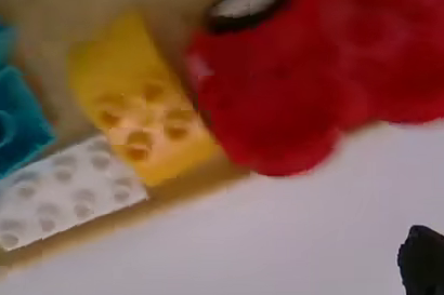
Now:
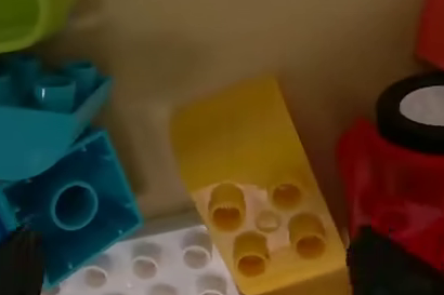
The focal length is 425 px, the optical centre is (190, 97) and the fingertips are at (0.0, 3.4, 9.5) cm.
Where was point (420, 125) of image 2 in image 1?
[231, 19]
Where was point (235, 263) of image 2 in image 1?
[130, 158]
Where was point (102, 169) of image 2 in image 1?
[12, 100]
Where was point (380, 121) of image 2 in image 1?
[208, 23]
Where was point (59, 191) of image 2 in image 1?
out of view
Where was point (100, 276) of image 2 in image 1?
[29, 191]
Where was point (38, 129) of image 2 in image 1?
out of view
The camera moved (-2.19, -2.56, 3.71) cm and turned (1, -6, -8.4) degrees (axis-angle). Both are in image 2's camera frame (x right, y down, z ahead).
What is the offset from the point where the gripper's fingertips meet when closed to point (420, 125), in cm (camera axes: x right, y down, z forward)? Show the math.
Match in image 1: (231, 19)
Lens distortion: small
Without the rotation = (231, 19) rotated by (-1, 6, 8.4) degrees = (287, 36)
Shift in x = 287 - 420 = -133 px
Pixels from centre = 287 - 190 = 97 px
Depth = (focal length × move right - pixels from centre × move ahead) / shift = (425 × (-2.19) - 97 × 3.71) / (-133) = (-930.75 - 359.87) / (-133) = -1290.62 / (-133) = 9.7 cm
Right of the camera = (x - centre x) × depth / focal length = (420 - 190) × 9.7 / 425 = 5.2 cm
Down from the camera = (y - centre y) × depth / focal length = (125 - 97) × 9.7 / 425 = 0.6 cm
Offset = (right, down, depth) - fingertips = (5.2, 0.6, 9.7) - (0.0, 3.4, 9.5) = (5.2, -2.8, 0.2) cm
Is that point where the fingertips would close? no
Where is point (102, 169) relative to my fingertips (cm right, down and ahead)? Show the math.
Match in image 1: (12, 100)
Lens distortion: small
Without the rotation = (12, 100) rotated by (-1, 6, 8.4) degrees = (63, 85)
Shift in y = 85 - 169 = -84 px
Pixels from centre = 85 - 97 = -12 px
Depth = (focal length × move down - pixels from centre × move ahead) / shift = (425 × (-2.56) - (-12) × 3.71) / (-84) = (-1088 - (-44.52)) / (-84) = -1043.48 / (-84) = 12.4 cm
Right of the camera = (x - centre x) × depth / focal length = (102 - 190) × 12.4 / 425 = -2.6 cm
Down from the camera = (y - centre y) × depth / focal length = (169 - 97) × 12.4 / 425 = 2.1 cm
Offset = (right, down, depth) - fingertips = (-2.6, 2.1, 12.4) - (0.0, 3.4, 9.5) = (-2.6, -1.3, 2.9) cm
Is that point where the fingertips would close? no
